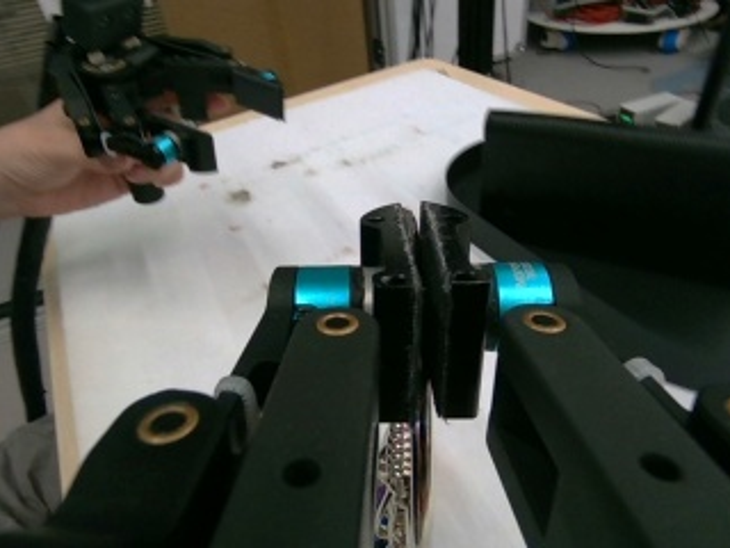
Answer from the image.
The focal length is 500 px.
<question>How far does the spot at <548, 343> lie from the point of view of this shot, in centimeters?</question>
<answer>7.1</answer>
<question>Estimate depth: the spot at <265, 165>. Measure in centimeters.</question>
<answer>52.5</answer>
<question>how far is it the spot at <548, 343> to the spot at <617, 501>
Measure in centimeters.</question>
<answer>2.7</answer>
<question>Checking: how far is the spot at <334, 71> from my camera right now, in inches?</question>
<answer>78.1</answer>
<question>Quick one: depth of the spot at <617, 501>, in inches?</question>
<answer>1.9</answer>
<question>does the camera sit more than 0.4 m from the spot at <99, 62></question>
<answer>No.</answer>
